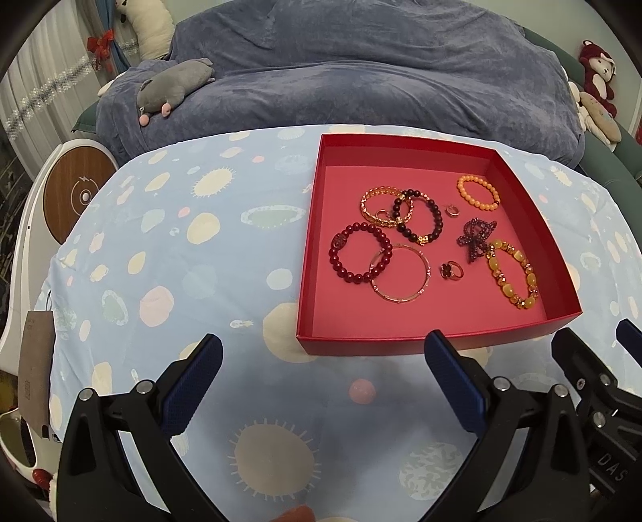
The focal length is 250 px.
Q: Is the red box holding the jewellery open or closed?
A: Open
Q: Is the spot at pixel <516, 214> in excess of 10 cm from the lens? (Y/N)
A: Y
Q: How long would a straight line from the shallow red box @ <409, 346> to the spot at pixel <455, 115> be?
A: 84.4 cm
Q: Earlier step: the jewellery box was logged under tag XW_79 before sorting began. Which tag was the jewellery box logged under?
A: The jewellery box was logged under tag XW_79.
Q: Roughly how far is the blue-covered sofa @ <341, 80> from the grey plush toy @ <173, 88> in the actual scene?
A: 68.6 cm
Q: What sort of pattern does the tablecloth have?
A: It is light blue with scattered spots and sun-like shapes in cream, white and pink.
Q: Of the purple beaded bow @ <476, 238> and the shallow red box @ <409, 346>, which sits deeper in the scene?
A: The purple beaded bow
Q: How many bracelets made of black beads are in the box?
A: One
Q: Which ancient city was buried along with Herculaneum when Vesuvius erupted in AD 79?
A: Pompeii
